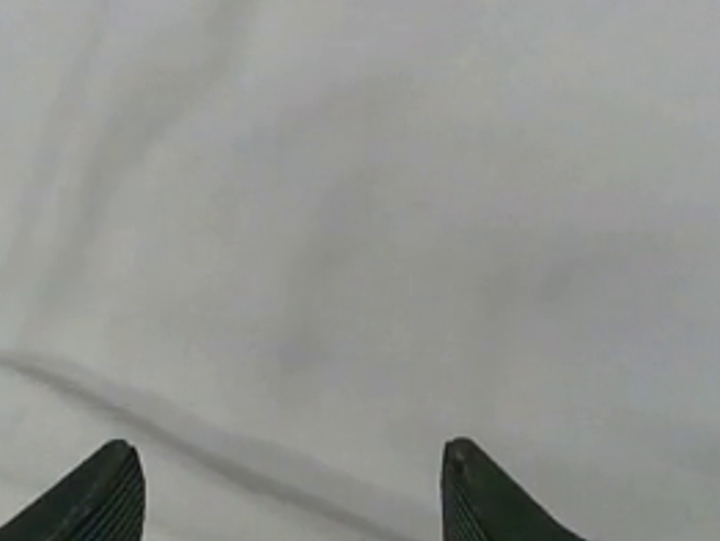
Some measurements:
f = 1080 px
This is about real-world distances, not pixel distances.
So how far is pixel <81, 23> from pixel <696, 168>?
Answer:
145mm
From the viewpoint of this shot, is pixel <449, 75> under 500mm away? Yes or no?
Answer:
yes
Find the distance between pixel <471, 149> and the camera.
Answer:
229mm
farther from camera: pixel <696, 168> than pixel <81, 23>? Yes or no?
Answer:
no
i need the depth for pixel <234, 295>
Answer:
244mm
Let me know whether pixel <155, 53> is farther from the camera than 100mm. Yes or no?
Answer:
yes
how far is pixel <471, 149> from pixel <449, 75> in real life
Answer:
17mm
How far off is pixel <53, 377> from whoever took this picture?
Answer:
258mm
